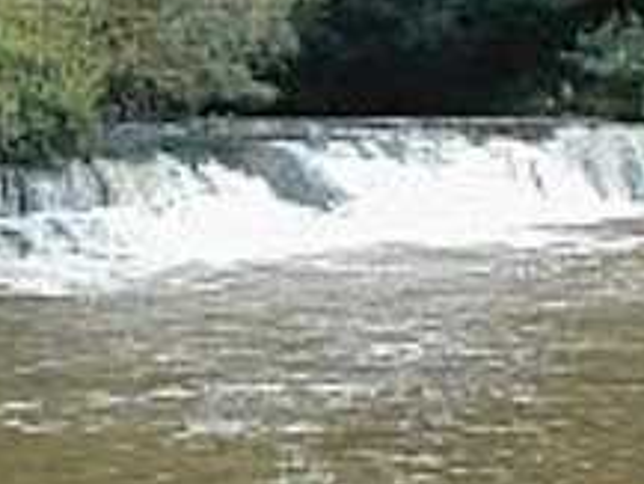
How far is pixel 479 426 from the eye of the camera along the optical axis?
11.1 metres

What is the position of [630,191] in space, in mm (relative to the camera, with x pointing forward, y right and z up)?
(30292, 3774, 617)

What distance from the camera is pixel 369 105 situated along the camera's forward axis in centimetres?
3930

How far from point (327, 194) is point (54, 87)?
7.57 m

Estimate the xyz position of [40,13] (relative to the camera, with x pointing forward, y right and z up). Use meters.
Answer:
(17.96, -2.05, 1.66)

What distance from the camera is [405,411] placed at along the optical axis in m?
11.7

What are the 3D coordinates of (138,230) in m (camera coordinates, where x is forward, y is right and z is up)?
(22.01, -1.64, 0.11)

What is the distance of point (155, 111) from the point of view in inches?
1138

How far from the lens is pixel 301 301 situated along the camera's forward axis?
16951 mm

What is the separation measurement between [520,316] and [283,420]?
497 cm

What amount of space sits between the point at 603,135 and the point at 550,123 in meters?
0.74

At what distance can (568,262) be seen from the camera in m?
20.5

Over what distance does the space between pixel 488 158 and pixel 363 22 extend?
1025 centimetres

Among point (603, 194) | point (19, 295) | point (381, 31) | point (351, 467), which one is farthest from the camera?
point (381, 31)

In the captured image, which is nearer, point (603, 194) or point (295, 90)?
point (603, 194)

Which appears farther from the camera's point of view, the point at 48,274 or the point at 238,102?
the point at 238,102

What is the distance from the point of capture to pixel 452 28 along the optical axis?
123ft

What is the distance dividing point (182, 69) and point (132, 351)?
1099 cm

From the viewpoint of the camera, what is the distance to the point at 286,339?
14.6 metres

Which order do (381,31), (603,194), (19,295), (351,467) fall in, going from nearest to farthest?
(351,467) < (19,295) < (603,194) < (381,31)

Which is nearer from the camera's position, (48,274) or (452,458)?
(452,458)

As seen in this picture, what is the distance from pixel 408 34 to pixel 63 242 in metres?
17.2

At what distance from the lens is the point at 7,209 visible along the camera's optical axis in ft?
70.4
